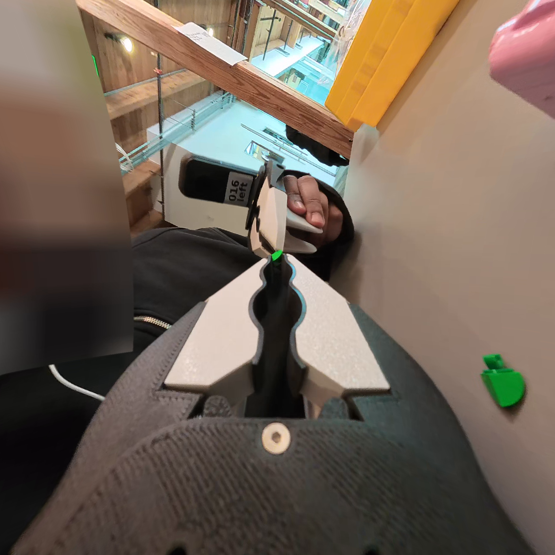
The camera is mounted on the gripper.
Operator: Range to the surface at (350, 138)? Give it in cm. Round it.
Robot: Roughly 170cm
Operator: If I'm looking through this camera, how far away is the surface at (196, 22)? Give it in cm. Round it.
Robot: Roughly 370cm
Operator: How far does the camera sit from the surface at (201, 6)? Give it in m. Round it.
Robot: Roughly 3.65m
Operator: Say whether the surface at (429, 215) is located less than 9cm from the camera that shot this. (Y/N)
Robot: N
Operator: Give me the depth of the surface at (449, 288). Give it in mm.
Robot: Roughly 117mm
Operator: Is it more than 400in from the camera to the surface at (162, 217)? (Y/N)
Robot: N
